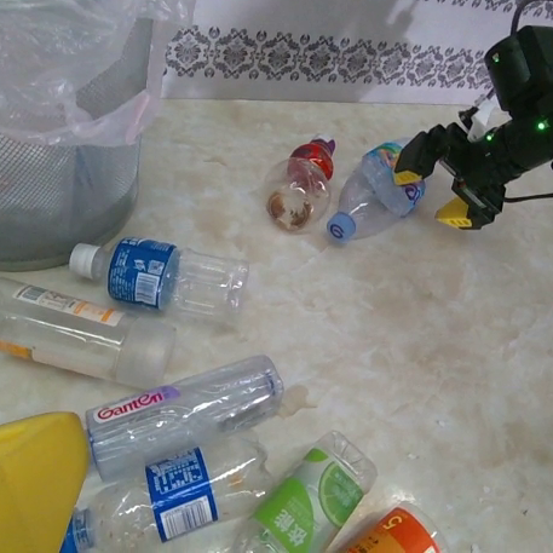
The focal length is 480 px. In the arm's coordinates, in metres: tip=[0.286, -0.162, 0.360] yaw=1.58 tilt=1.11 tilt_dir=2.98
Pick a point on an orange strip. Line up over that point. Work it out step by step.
Orange strip: at (15, 350)
Going straight down, the gripper lands: below the image
Gap right in the image ≈ -0.154 m
Gap up in the image ≈ 0.138 m
Image right, in the arm's axes = (cos(yaw), sin(yaw)) = (cos(1.58), sin(1.58)) = (-0.009, 1.000)
Image up, in the arm's axes = (-sin(yaw), cos(yaw)) = (-1.000, -0.009)
Move = gap right * image right + gap up * image up = -0.154 * (-0.009, 1.000) + 0.138 * (-1.000, -0.009) = (-0.137, -0.155) m
Goal = tip + move = (0.286, -0.162) + (-0.137, -0.155) = (0.149, -0.317) m
Distance to move = sqrt((-0.137)^2 + (-0.155)^2) = 0.207 m
Lined up before the move (within 0.02 m)? 0.207 >= 0.02, so no
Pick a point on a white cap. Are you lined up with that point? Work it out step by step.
White cap: at (84, 260)
Going straight down, the gripper lands: below the image
Gap right in the image ≈ -0.126 m
Gap up in the image ≈ 0.229 m
Image right, in the arm's axes = (cos(yaw), sin(yaw)) = (cos(1.58), sin(1.58)) = (-0.009, 1.000)
Image up, in the arm's axes = (-sin(yaw), cos(yaw)) = (-1.000, -0.009)
Move = gap right * image right + gap up * image up = -0.126 * (-0.009, 1.000) + 0.229 * (-1.000, -0.009) = (-0.228, -0.128) m
Goal = tip + move = (0.286, -0.162) + (-0.228, -0.128) = (0.058, -0.290) m
Distance to move = sqrt((-0.228)^2 + (-0.128)^2) = 0.261 m
Lined up (within 0.02 m)? 0.261 >= 0.02, so no
